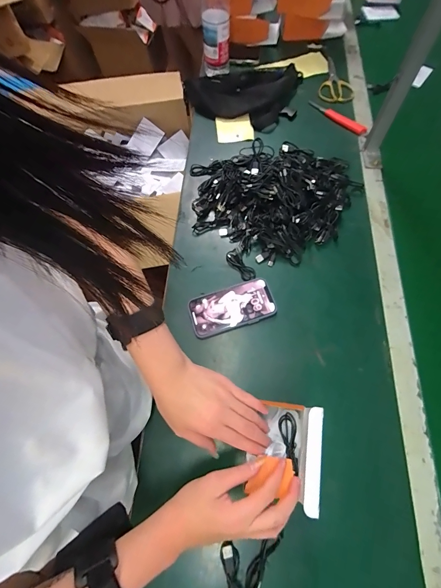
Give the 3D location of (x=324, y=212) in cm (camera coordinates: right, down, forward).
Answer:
(20.3, -15.8, 56.7)

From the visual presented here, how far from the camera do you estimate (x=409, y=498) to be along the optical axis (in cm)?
42.4

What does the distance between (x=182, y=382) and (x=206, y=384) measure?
0.028 metres

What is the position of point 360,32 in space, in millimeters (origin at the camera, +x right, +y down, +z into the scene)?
(449, -834, 905)

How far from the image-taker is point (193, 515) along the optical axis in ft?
1.041

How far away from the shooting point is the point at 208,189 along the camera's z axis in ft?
2.060

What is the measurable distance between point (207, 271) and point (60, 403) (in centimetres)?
35.6

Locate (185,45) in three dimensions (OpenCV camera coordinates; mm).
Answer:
(-131, -960, 1135)

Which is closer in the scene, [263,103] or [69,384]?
[69,384]

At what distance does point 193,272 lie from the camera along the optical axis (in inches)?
22.57

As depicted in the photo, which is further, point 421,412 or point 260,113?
point 260,113

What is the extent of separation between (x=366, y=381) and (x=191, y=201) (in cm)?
47.0

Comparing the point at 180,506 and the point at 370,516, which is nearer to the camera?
the point at 180,506

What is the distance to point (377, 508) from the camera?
1.443ft

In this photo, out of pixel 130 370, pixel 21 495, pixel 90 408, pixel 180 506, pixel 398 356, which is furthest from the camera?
pixel 398 356

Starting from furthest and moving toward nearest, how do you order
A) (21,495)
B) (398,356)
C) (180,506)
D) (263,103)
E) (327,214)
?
(263,103) → (327,214) → (398,356) → (180,506) → (21,495)

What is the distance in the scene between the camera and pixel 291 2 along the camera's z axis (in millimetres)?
810

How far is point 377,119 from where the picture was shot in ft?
1.910

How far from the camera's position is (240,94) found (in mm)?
727

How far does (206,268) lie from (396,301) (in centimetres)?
35.4

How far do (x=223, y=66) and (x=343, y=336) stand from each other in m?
0.717

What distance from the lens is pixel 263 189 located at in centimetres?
57.4

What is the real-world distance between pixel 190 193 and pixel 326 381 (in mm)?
457
